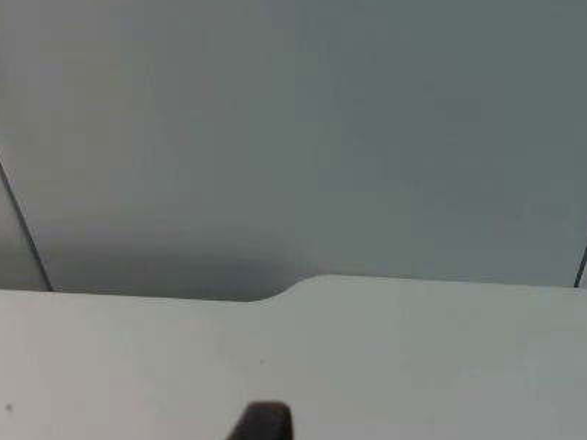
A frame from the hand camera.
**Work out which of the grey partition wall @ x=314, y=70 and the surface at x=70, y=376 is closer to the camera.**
grey partition wall @ x=314, y=70

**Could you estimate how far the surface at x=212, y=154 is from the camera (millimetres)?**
601

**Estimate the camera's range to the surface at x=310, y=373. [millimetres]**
608

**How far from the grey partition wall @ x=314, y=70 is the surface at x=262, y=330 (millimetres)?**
201

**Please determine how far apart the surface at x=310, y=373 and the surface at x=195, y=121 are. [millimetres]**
188

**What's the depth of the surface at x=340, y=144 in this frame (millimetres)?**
579

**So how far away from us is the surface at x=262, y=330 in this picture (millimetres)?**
638

